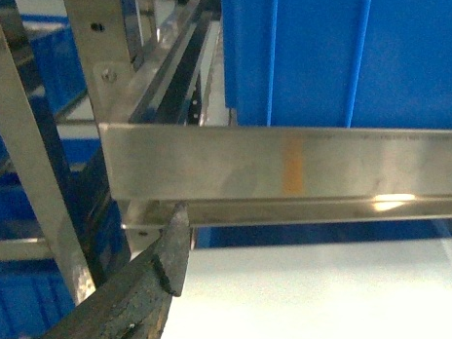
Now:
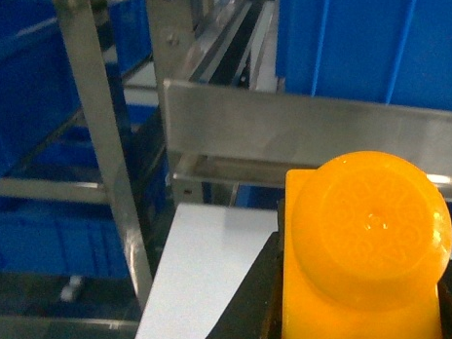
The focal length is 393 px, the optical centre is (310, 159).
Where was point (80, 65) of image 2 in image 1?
[2, 111]
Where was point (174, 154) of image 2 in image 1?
[122, 202]
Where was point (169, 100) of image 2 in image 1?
[108, 146]
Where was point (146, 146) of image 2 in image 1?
[91, 189]
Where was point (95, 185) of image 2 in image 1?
[35, 240]
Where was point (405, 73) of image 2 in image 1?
[363, 93]
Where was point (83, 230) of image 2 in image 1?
[28, 285]
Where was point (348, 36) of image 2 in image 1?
[300, 60]
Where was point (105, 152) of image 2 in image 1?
[43, 202]
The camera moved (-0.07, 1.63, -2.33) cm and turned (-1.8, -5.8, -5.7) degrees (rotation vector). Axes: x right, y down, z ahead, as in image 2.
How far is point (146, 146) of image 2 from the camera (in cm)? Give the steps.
In image 1: (91, 189)
Lens distortion: small
With the camera's turn undone = (91, 189) rotated by (1.8, 5.8, 5.7) degrees = (139, 157)
Parallax in y = 157 - 146 = 11 px
Pixels from centre = 157 - 159 = -2 px
Depth = (focal length * move down - pixels from centre * move ahead) / parallax = (393 * 1.63 - (-2) * (-2.33)) / 11 = (640.59 - 4.66) / 11 = 635.93 / 11 = 57.8 cm
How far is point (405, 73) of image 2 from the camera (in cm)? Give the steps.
In image 1: (363, 93)
Lens distortion: small
With the camera's turn undone = (363, 93) rotated by (1.8, 5.8, 5.7) degrees = (412, 87)
Parallax in y = 87 - 73 = 14 px
Pixels from centre = 87 - 159 = -72 px
Depth = (focal length * move down - pixels from centre * move ahead) / parallax = (393 * 1.63 - (-72) * (-2.33)) / 14 = (640.59 - 167.76) / 14 = 472.83 / 14 = 33.8 cm
